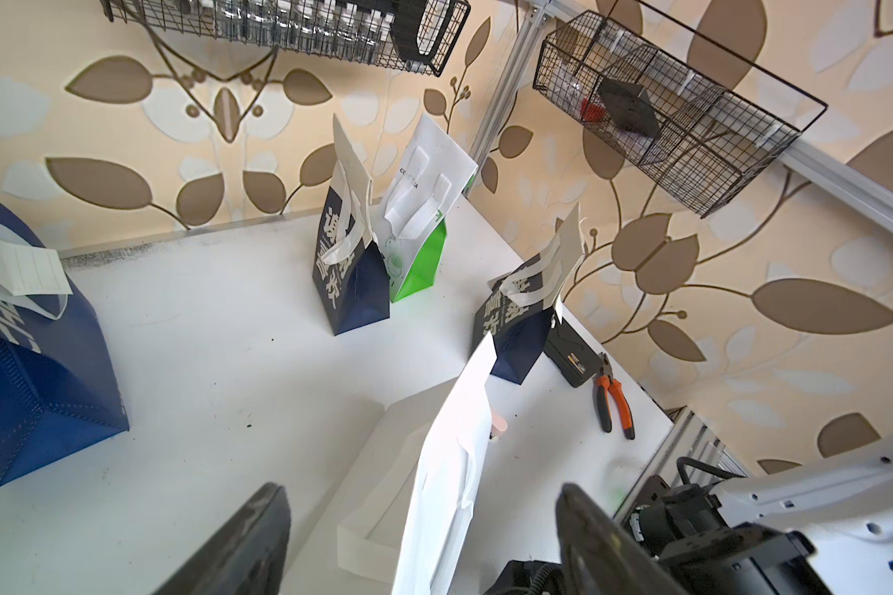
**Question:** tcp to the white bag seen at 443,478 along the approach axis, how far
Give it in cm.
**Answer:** About 13.5 cm

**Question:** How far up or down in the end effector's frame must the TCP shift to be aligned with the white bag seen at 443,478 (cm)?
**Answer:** Down by 16.4 cm

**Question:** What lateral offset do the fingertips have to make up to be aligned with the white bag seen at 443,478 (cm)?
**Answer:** Right by 1.8 cm

